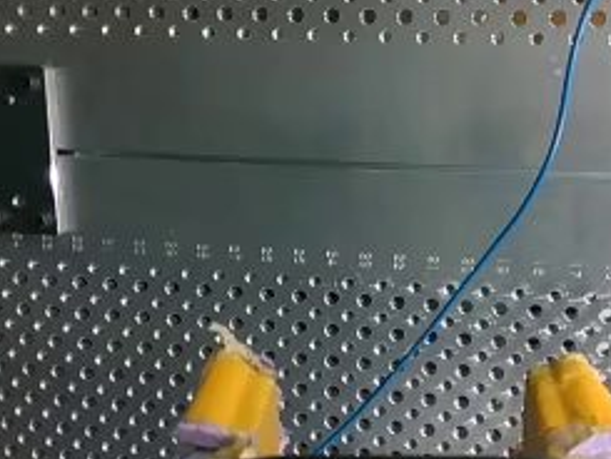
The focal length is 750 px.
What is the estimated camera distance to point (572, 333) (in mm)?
412

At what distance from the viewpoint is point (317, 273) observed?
0.446 m

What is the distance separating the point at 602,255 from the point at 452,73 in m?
0.130

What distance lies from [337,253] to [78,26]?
0.196m

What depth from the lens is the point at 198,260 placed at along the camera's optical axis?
1.521 feet

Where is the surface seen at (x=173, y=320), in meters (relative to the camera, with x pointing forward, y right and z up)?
(0.479, -0.082, -0.057)

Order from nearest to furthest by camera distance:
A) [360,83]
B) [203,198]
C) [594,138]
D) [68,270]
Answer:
[594,138] → [360,83] → [203,198] → [68,270]

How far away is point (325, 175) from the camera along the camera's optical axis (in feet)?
1.419

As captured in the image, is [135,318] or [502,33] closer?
[502,33]

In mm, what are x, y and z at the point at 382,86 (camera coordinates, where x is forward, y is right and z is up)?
(414, 43, 79)

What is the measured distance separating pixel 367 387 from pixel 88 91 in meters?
0.240

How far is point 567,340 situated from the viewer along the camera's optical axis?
41.5cm

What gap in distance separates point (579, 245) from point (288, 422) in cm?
20.9

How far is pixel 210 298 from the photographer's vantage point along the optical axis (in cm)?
46.6

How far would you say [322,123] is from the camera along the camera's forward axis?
42.7 centimetres

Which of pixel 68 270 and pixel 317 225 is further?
pixel 68 270

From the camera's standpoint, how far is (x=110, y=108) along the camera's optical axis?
459 millimetres

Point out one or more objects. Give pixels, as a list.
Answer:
- blue cable [509,225]
